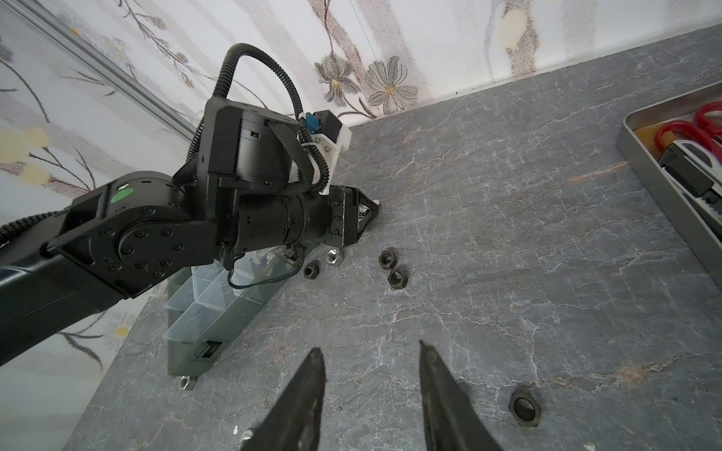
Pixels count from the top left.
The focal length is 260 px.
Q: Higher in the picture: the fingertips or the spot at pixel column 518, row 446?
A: The fingertips are higher in the picture.
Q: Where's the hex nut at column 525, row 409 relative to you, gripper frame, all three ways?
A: That's 12.5 cm right, 13.3 cm down and 5.4 cm forward.
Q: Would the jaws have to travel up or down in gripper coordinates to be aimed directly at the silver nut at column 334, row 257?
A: In the tool frame, the vertical direction toward the silver nut at column 334, row 257 is down.
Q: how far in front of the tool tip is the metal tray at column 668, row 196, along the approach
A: Estimated 13.0 cm.
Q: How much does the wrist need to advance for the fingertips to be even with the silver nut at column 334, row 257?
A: Looks like 25.3 cm.
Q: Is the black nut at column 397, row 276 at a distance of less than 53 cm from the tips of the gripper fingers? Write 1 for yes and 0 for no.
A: 1
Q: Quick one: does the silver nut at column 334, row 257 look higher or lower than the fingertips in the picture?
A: The silver nut at column 334, row 257 is higher in the picture.
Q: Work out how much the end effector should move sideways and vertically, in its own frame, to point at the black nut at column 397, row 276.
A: To line the gripper up with the black nut at column 397, row 276 in its own frame, it should move 3.6 cm right and 11.4 cm down.
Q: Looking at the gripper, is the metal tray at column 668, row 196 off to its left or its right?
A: That's right.
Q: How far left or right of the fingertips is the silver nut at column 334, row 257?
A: Probably 4.9 cm left.
